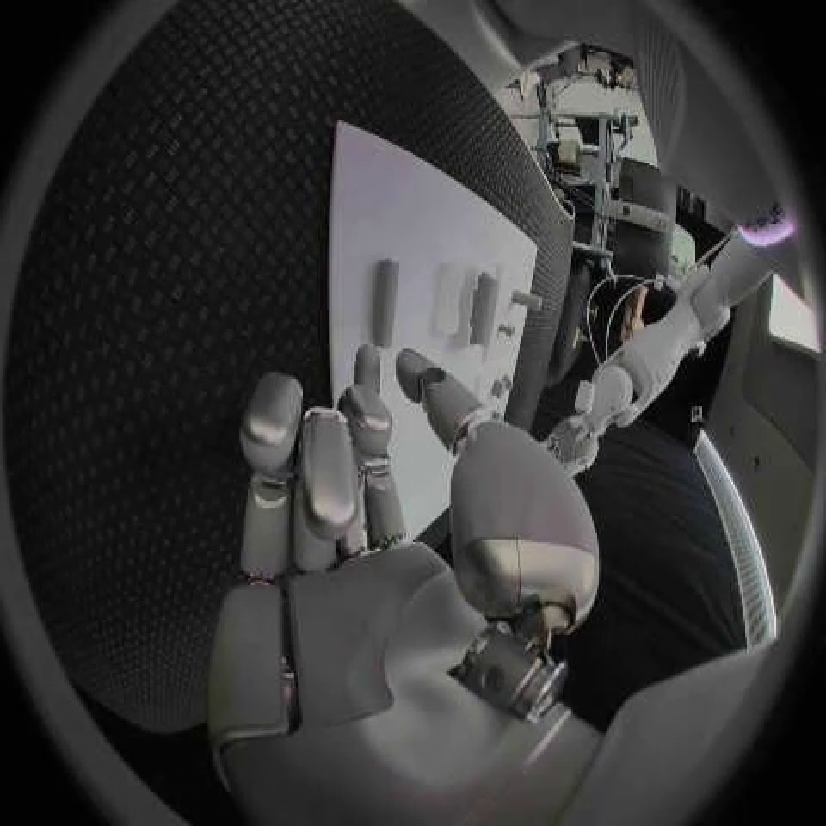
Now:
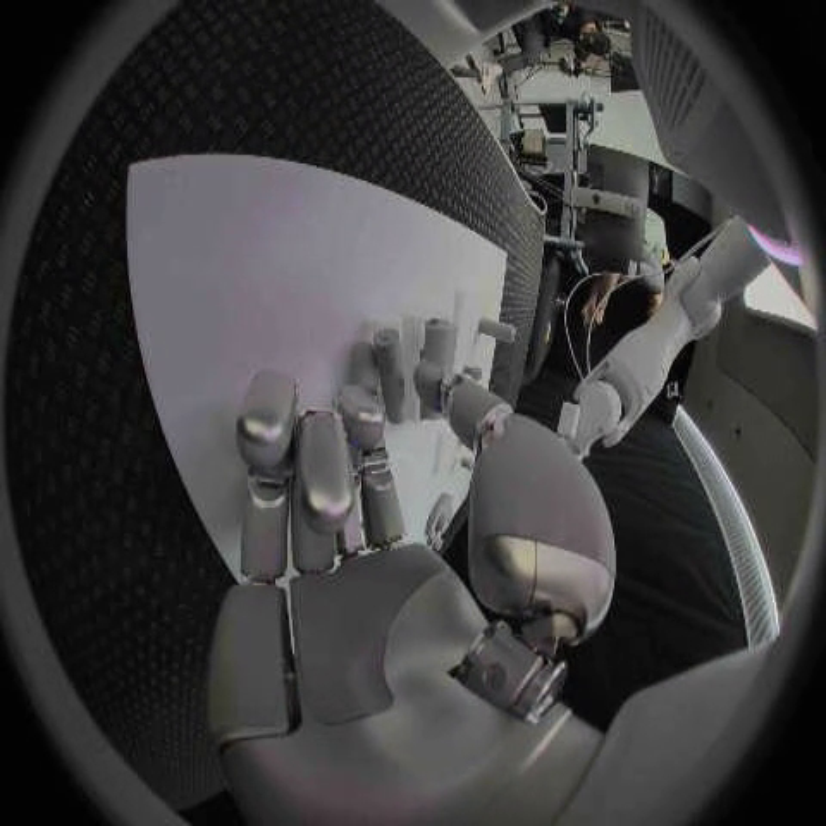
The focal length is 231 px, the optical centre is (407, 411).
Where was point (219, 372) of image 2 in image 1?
[361, 254]
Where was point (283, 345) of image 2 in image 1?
[395, 254]
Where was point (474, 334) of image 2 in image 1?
[507, 301]
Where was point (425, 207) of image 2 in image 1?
[478, 196]
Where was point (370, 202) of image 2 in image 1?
[447, 186]
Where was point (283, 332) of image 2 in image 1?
[396, 247]
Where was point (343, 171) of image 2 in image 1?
[434, 163]
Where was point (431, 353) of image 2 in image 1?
[479, 291]
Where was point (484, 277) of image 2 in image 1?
[517, 258]
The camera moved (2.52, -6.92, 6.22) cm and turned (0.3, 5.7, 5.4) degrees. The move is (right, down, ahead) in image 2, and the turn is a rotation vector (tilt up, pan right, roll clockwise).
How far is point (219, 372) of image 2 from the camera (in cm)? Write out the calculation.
In image 1: (361, 254)
Lens distortion: too large to triangulate
Depth ≈ 7.8 cm
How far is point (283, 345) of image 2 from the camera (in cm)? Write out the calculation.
In image 1: (395, 254)
Lens distortion: too large to triangulate
Depth ≈ 9.9 cm
